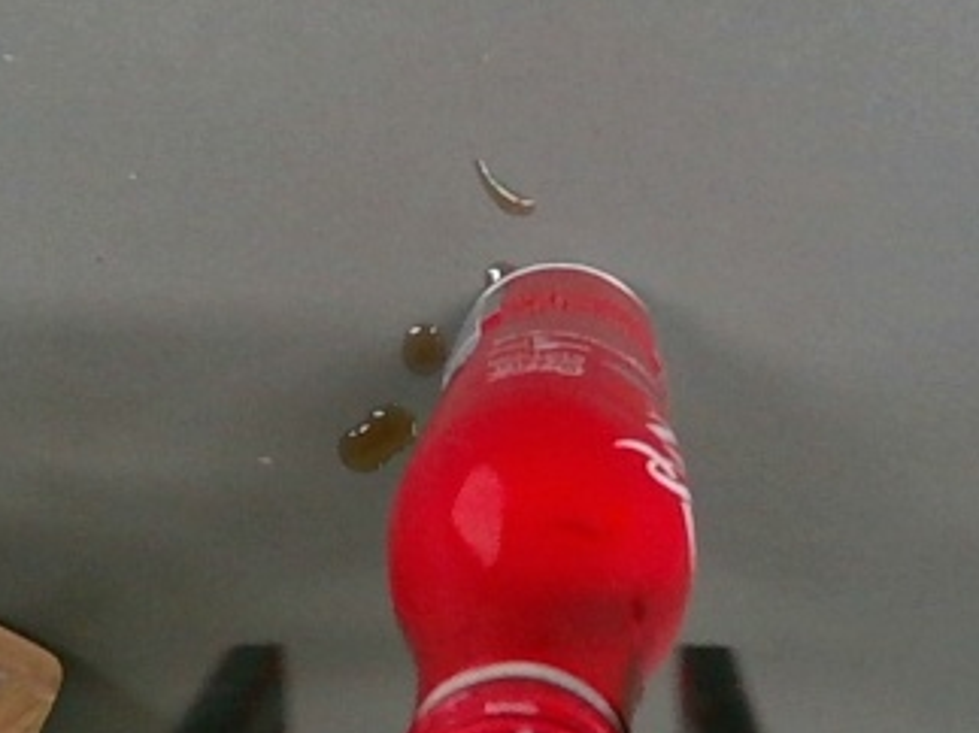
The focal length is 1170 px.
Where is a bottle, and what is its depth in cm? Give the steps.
Location: (541, 513)
Edge pixels: (400, 621), (679, 623)
Size in pixels = sqrt((679 - 400)**2 + (623 - 621)**2) = 279 px
Physical size ~ 4.2 cm
Depth = focal length * physical size / size in pixels = 1170 * 4.2 / 279 = 17.6 cm
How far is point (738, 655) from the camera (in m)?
0.320
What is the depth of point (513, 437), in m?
0.185
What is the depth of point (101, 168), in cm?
28.9
